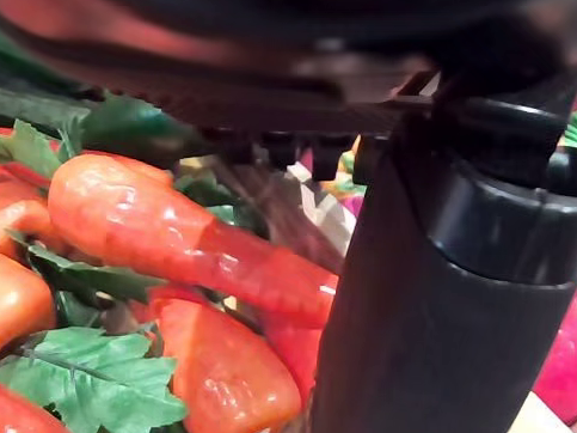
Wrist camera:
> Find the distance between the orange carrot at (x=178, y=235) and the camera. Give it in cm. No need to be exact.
approximately 15 centimetres
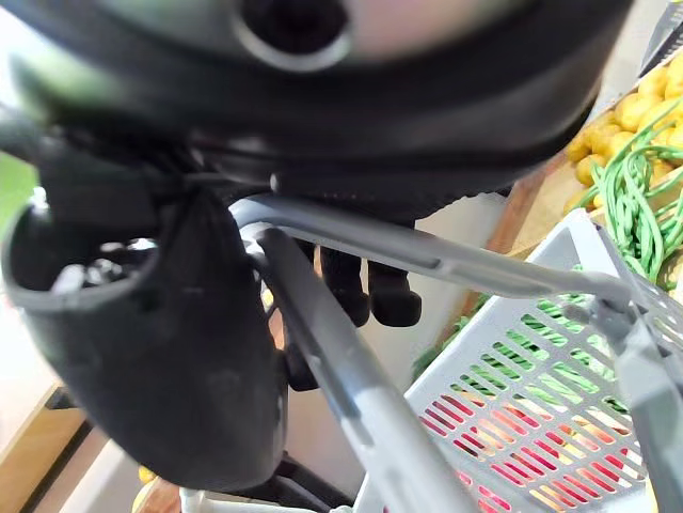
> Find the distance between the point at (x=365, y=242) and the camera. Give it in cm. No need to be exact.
approximately 8 centimetres
